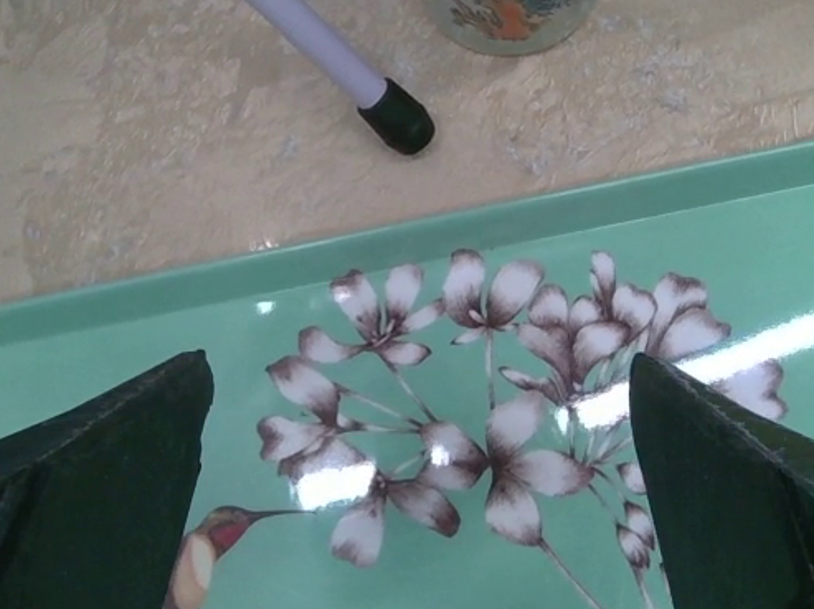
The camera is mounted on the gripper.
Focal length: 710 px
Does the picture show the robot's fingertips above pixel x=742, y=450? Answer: Yes.
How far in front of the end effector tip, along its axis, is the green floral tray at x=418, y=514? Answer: 1.3 cm.
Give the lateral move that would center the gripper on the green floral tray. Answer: Left by 0.5 cm.
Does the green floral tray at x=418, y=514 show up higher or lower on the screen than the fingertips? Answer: Lower.
